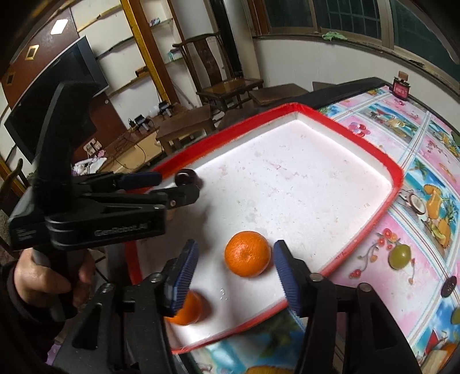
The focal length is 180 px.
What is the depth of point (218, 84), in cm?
134.2
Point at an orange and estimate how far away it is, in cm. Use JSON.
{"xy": [247, 253], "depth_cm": 12.4}
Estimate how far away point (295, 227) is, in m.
0.159
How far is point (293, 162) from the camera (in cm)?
20.9
